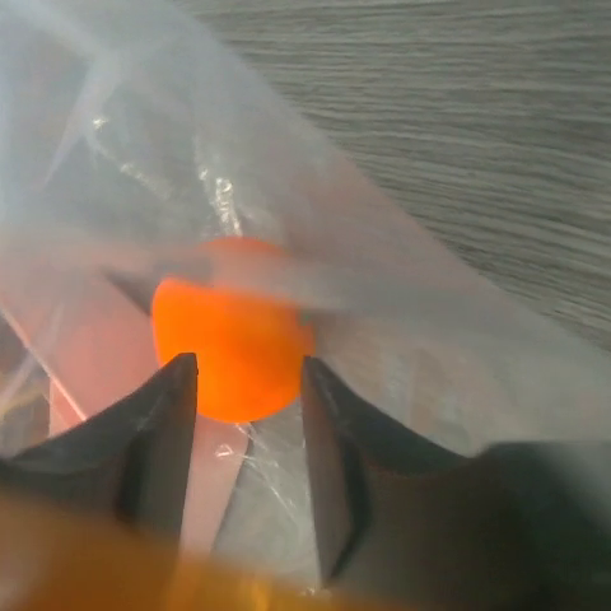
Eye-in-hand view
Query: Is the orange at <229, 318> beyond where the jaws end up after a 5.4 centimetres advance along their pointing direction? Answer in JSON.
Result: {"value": false}
